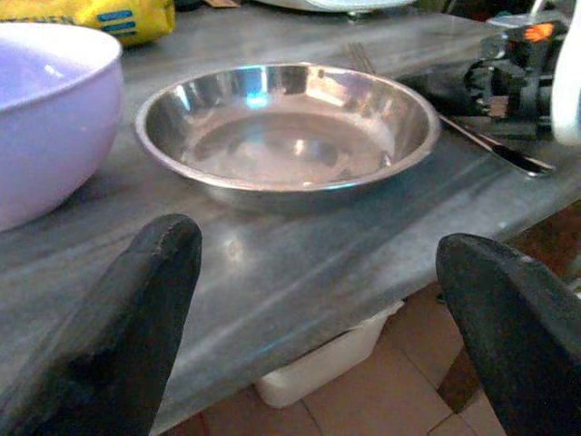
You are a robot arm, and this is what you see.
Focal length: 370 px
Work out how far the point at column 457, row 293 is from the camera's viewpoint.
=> The depth is 9.1 centimeters.
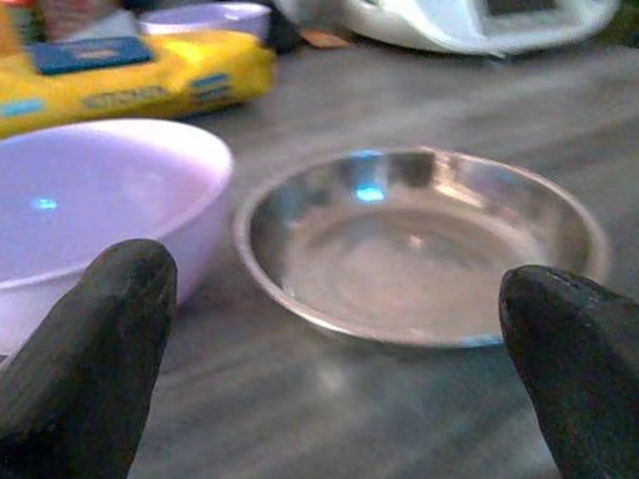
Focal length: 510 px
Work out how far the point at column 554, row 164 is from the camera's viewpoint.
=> The depth is 33.5 centimeters.
